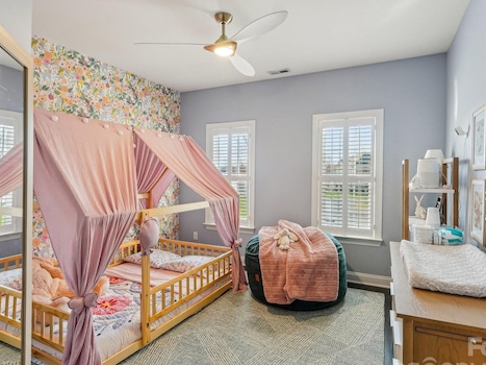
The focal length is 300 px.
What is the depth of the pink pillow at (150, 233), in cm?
251.4
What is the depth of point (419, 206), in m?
2.971
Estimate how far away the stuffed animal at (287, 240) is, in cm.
341.3
